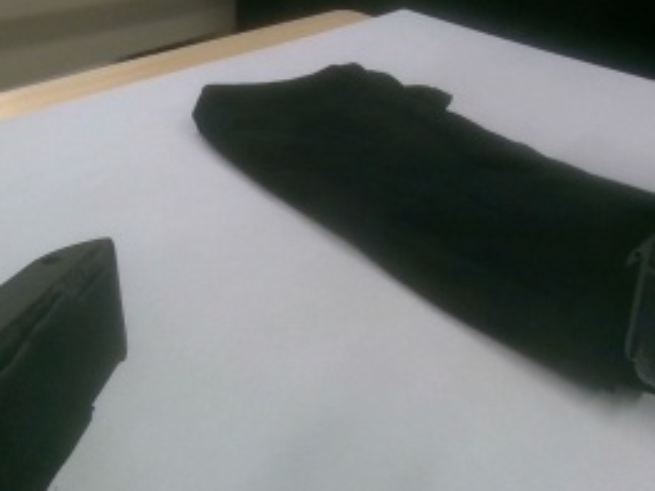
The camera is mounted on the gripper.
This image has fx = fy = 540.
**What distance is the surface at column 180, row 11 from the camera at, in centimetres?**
165.7 centimetres

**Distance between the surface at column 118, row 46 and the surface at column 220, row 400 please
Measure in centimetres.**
161.4 centimetres

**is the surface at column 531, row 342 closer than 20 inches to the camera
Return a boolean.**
true

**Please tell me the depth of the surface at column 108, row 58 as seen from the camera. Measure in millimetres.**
1575 millimetres

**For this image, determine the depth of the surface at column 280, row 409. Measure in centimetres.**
22.3 centimetres

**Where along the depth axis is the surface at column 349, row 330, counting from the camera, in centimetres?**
25.9 centimetres

